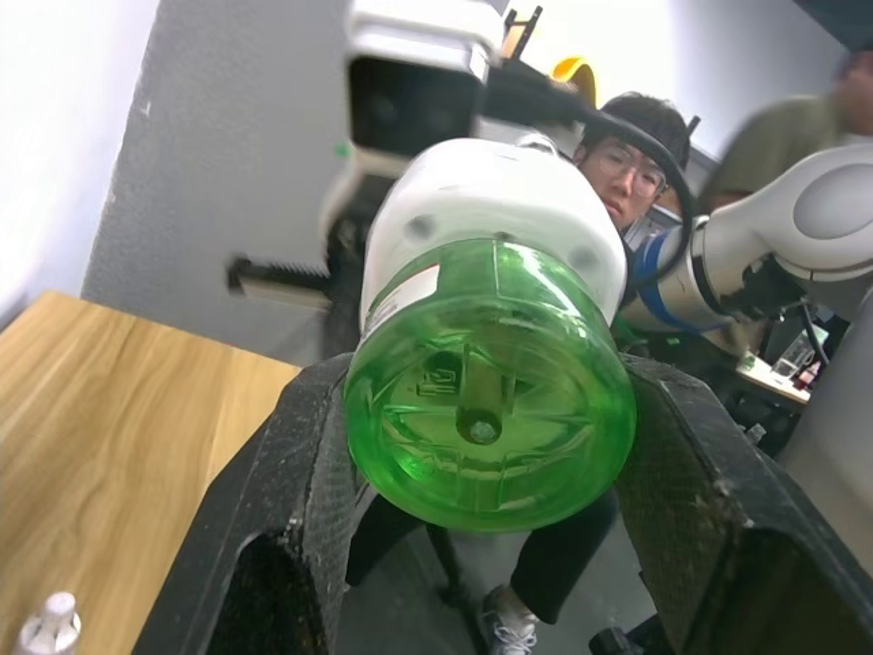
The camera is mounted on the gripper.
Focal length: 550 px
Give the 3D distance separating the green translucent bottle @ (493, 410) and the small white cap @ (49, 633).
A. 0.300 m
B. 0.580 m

A.

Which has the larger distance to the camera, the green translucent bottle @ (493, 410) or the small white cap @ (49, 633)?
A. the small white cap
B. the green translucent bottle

A.

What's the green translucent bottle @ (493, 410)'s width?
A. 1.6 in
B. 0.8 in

A.

